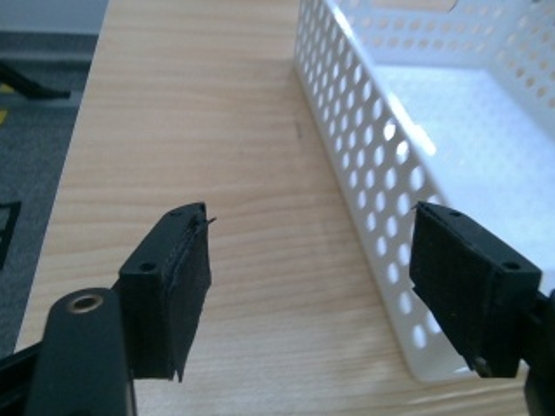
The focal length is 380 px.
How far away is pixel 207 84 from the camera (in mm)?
297

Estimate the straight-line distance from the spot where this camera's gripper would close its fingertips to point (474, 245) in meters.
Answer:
0.048

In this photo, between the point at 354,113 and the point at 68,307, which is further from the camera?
the point at 354,113

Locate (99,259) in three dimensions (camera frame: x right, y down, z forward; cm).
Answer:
(-8.9, 2.6, 18.7)

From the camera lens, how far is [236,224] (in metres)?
0.211

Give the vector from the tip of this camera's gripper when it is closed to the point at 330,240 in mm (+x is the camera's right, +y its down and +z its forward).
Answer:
(22, 10, 98)

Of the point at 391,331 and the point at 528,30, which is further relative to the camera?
the point at 528,30

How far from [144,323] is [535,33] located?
378 mm

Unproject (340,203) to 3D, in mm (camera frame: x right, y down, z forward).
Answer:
(39, -3, 231)

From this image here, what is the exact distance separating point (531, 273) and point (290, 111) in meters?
0.237

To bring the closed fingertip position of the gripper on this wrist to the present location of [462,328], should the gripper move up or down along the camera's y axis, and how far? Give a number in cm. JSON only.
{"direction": "down", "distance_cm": 1.8}

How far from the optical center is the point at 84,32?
4.161 feet

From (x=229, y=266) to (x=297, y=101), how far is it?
159mm

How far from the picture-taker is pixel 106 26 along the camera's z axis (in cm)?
33.6

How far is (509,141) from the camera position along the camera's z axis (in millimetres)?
296

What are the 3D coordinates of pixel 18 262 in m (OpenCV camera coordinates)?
(-0.556, 0.117, 0.794)

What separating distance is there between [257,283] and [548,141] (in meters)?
0.268

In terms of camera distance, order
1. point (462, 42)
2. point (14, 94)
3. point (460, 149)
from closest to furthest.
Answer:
point (460, 149)
point (462, 42)
point (14, 94)

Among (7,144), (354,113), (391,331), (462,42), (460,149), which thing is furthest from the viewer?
(7,144)

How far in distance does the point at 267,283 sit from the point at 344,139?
0.316ft

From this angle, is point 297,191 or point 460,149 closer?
point 297,191

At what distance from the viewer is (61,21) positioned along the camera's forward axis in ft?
3.997

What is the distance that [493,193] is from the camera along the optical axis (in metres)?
0.254

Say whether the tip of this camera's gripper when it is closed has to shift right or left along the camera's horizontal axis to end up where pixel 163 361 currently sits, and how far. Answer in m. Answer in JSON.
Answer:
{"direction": "left", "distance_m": 0.030}

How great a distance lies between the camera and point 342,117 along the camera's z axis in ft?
0.738

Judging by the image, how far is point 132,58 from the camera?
12.13 inches

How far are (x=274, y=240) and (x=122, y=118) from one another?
141 mm
